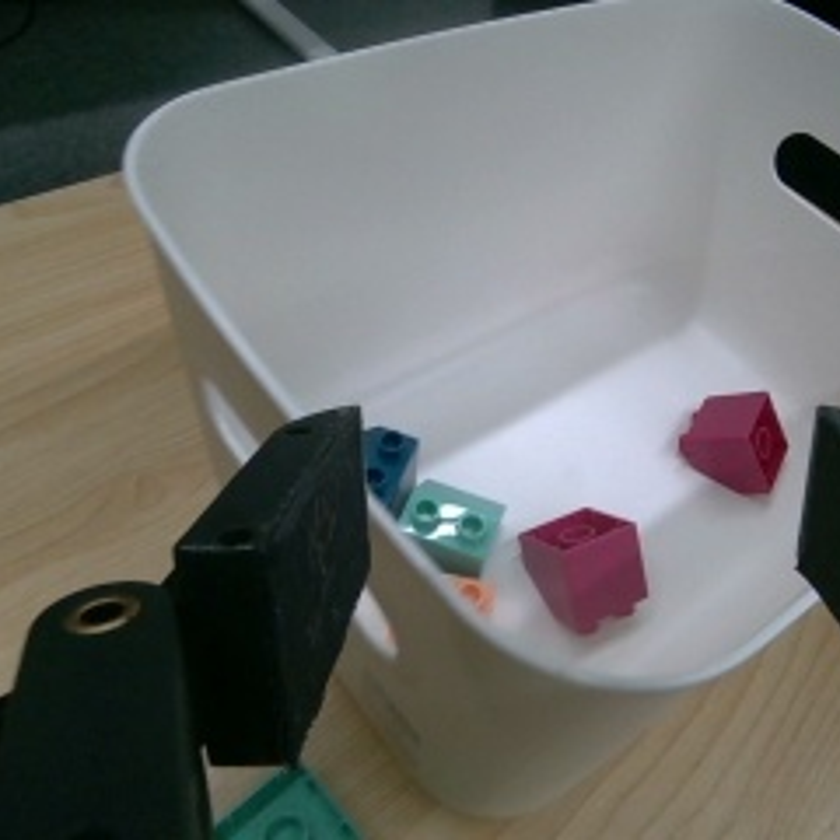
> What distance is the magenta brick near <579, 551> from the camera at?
25.3 centimetres.
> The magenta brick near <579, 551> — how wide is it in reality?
3.9 centimetres.
